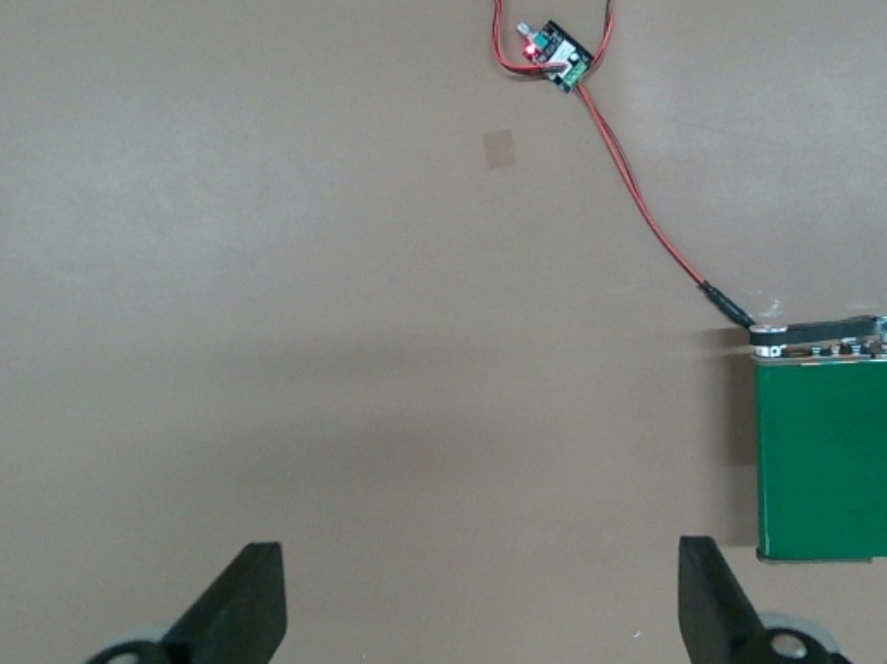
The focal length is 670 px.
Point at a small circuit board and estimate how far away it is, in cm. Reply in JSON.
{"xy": [550, 44], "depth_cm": 53.4}
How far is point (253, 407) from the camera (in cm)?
59.2
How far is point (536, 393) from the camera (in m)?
0.572
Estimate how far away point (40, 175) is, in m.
0.584
